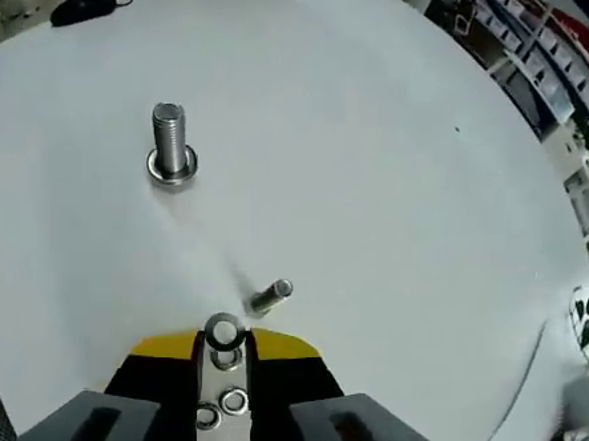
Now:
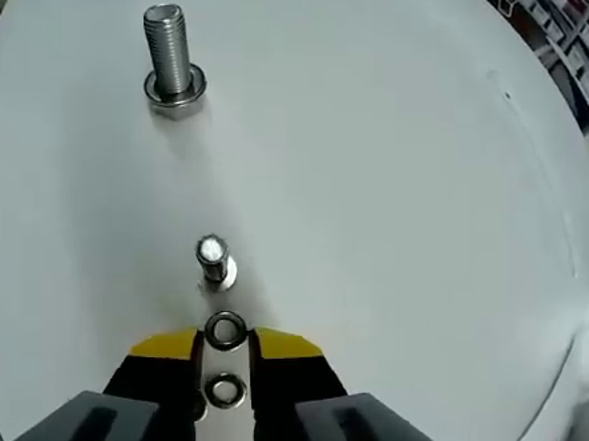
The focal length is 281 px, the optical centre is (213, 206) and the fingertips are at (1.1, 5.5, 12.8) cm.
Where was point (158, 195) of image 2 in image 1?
[165, 255]
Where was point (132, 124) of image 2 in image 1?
[136, 195]
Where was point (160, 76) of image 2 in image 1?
[161, 158]
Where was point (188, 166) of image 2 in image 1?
[187, 229]
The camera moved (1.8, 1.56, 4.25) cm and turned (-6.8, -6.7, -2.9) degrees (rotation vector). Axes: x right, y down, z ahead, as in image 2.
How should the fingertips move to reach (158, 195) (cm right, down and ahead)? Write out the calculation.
Match in image 1: (165, 255)
Lens distortion: small
With the camera's turn undone = (165, 255) rotated by (6.8, 6.7, 2.9) degrees = (197, 219)
Parallax in x = 197 - 158 = 39 px
Pixels from centre = 197 - 213 = -16 px
Depth = (focal length * move right - pixels from centre * move ahead) / parallax = (281 * 1.8 - (-16) * 4.25) / 39 = (505.8 - (-68)) / 39 = 573.8 / 39 = 14.7 cm
Right of the camera = (x - centre x) * depth / focal length = (158 - 213) * 14.7 / 281 = -2.9 cm
Down from the camera = (y - centre y) * depth / focal length = (195 - 206) * 14.7 / 281 = -0.6 cm
Offset = (right, down, depth) - fingertips = (-2.9, -0.6, 14.7) - (1.1, 5.5, 12.8) = (-4.0, -6.1, 1.9) cm
Is that point where the fingertips would close? no
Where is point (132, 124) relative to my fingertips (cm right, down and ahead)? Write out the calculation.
Match in image 1: (136, 195)
Lens distortion: too large to triangulate
Depth by eye ≈ 16.2 cm
Right of the camera ≈ -5.0 cm
Down from the camera ≈ -5.1 cm
Offset = (right, down, depth) - fingertips = (-5.0, -5.1, 16.2) - (1.1, 5.5, 12.8) = (-6.1, -10.6, 3.4) cm
Is that point where the fingertips would close? no
